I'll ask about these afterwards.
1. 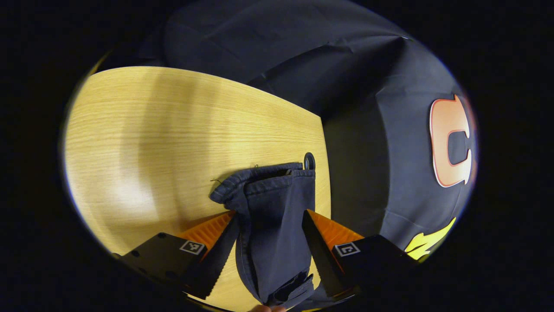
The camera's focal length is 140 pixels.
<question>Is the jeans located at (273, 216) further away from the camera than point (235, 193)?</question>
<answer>yes</answer>
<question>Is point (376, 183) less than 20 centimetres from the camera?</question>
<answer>no</answer>
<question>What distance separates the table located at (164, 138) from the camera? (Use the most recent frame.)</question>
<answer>10.1 centimetres</answer>
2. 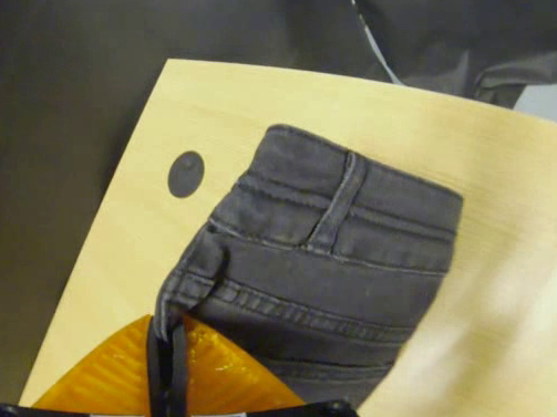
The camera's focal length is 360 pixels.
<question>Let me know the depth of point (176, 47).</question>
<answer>44.9 centimetres</answer>
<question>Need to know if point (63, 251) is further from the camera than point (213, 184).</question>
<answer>yes</answer>
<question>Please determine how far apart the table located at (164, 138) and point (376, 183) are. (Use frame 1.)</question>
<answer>43.5 centimetres</answer>
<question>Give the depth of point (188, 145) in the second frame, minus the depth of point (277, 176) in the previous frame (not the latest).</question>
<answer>18.8 centimetres</answer>
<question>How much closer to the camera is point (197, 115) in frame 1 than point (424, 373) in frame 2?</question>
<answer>7.3 centimetres</answer>
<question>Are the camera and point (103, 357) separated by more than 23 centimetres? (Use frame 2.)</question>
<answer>no</answer>
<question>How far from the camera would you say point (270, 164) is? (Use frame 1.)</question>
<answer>21.8 centimetres</answer>
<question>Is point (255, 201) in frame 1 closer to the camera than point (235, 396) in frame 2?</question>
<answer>no</answer>
